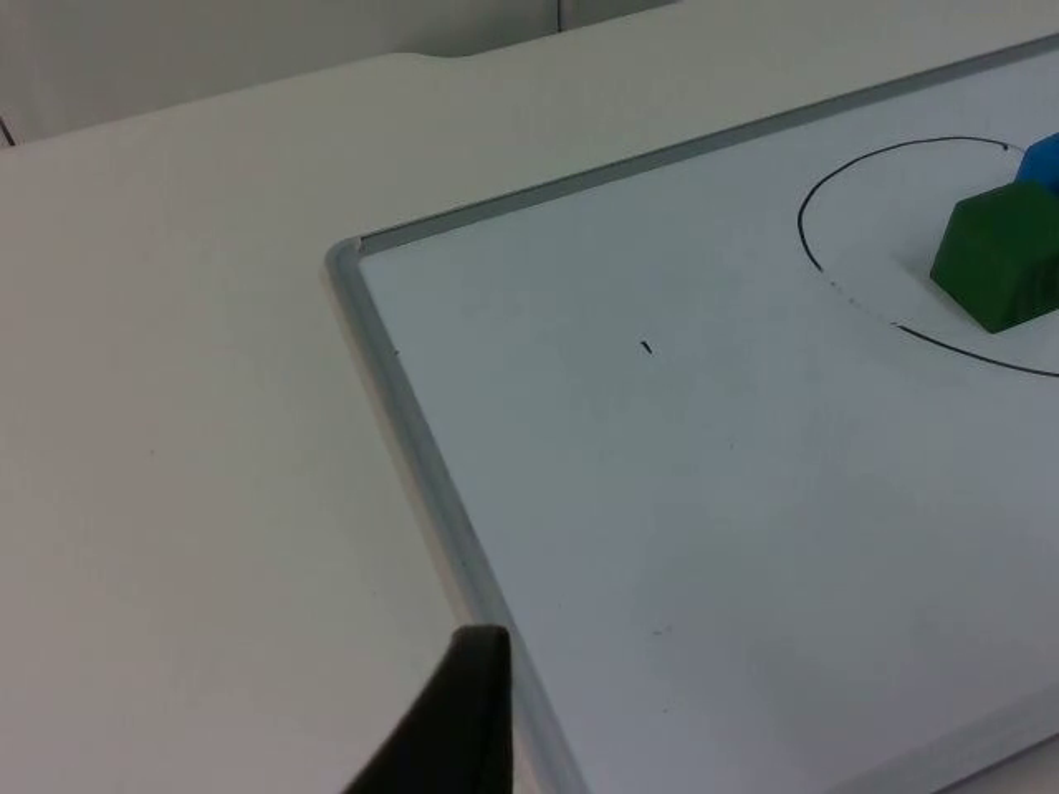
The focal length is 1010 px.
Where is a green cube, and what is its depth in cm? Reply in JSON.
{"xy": [1001, 255], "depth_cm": 49.0}
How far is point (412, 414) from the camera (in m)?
0.502
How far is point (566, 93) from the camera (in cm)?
68.9
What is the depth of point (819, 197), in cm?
59.6
